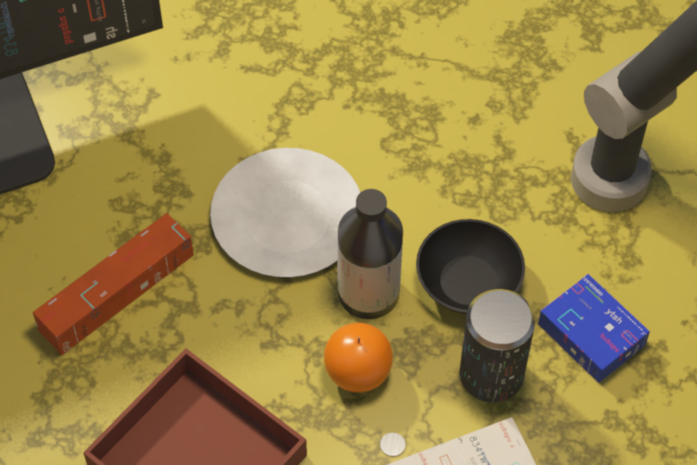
> For the log: distance between the box at column 113, row 283 and the coin at column 392, row 445? A rough figure will do.
approx. 1 ft
> From the camera, how far is the coin at column 392, row 445? A rough figure will do.
approx. 5 ft
> I'd like the distance from the camera to the can at column 496, row 345. A rough figure will do.
approx. 5 ft
> Distance between point column 474, row 392 and point column 256, row 232 please
A rough figure will do.
approx. 1 ft
> Judge whether point column 38, row 361 lies more than 4 ft away from the camera.
yes
